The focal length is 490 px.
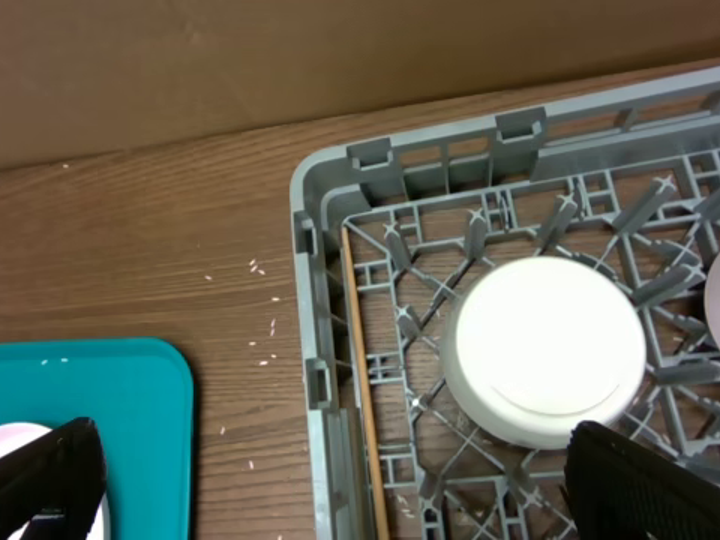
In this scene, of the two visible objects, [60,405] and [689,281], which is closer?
[689,281]

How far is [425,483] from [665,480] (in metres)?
0.29

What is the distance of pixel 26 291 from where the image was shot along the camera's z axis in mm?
465

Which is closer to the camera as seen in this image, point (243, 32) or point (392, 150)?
point (392, 150)

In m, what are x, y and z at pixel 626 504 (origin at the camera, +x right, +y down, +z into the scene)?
(0.042, 0.037, 0.079)

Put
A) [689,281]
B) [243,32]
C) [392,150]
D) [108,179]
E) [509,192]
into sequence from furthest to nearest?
[108,179], [509,192], [243,32], [392,150], [689,281]

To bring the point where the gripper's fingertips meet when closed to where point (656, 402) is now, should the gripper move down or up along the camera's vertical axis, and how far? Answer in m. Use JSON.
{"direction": "down", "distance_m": 0.053}

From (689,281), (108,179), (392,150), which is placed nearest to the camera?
(689,281)

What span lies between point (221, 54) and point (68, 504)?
13.88 inches

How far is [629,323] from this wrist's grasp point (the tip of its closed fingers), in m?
0.23

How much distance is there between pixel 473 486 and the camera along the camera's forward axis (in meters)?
0.34

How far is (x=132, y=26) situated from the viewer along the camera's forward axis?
329 millimetres

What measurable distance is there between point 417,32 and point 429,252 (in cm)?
16.4

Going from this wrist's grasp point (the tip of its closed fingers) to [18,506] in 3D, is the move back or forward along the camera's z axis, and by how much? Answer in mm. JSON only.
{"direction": "back", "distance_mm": 27}

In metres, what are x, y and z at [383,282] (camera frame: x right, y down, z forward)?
(0.018, 0.010, 0.394)

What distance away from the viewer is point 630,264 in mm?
353

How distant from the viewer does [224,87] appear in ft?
1.31

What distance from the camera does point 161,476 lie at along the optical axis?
0.39 meters

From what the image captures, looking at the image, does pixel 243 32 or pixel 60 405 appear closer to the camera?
pixel 243 32

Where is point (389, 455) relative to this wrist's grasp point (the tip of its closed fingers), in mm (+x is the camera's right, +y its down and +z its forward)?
(26, 100, 260)

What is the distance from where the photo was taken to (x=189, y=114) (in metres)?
0.43

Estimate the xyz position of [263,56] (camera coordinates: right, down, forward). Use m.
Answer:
(-0.074, -0.164, 0.367)

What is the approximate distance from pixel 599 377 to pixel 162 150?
16.81 inches

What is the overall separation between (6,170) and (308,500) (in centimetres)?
47.6

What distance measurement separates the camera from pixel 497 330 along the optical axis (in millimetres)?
277

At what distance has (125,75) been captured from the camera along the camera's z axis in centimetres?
37.8

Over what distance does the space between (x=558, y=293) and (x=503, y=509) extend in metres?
0.15
